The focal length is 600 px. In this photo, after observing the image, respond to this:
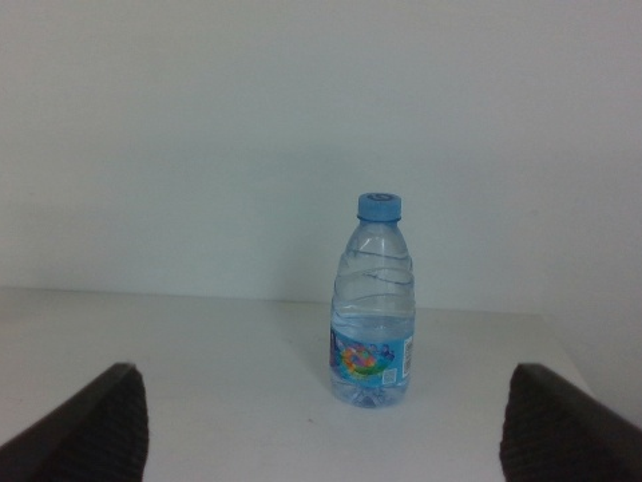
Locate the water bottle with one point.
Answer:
[375, 307]

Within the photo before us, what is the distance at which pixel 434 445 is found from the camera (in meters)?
0.449

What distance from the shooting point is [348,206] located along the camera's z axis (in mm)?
643

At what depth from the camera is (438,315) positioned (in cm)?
65.9

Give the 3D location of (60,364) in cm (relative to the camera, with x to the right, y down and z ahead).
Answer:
(-22.9, 10.9, 52.8)

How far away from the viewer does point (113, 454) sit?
9.8 cm

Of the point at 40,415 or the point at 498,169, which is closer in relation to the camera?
the point at 40,415

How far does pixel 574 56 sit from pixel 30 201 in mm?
578

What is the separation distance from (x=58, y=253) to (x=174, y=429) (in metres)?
0.321

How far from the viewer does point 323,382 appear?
0.523 meters

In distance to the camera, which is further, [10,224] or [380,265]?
[10,224]

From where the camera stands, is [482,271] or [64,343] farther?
[482,271]

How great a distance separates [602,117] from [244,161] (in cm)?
35.6

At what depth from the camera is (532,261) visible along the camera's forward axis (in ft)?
2.139

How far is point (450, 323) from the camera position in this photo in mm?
643

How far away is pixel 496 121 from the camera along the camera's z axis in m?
0.606

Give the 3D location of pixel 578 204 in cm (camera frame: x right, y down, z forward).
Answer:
(26.2, -3.7, 63.0)

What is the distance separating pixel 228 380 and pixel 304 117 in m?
0.271
